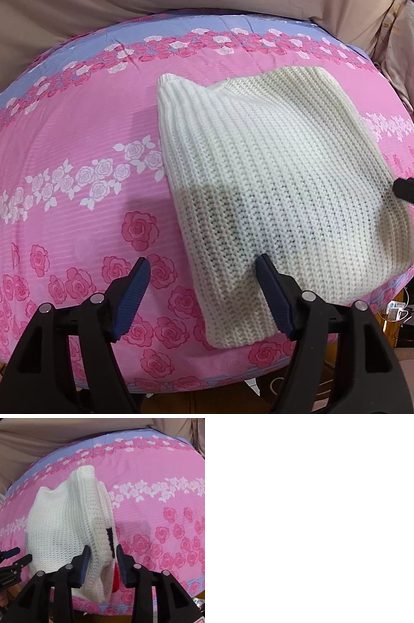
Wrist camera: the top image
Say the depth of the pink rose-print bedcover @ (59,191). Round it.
18 centimetres.
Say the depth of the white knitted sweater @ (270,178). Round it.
13 centimetres.
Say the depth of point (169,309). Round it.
16 centimetres.
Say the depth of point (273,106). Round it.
17 centimetres.
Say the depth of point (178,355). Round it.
14 centimetres.
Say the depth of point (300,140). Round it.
15 centimetres.
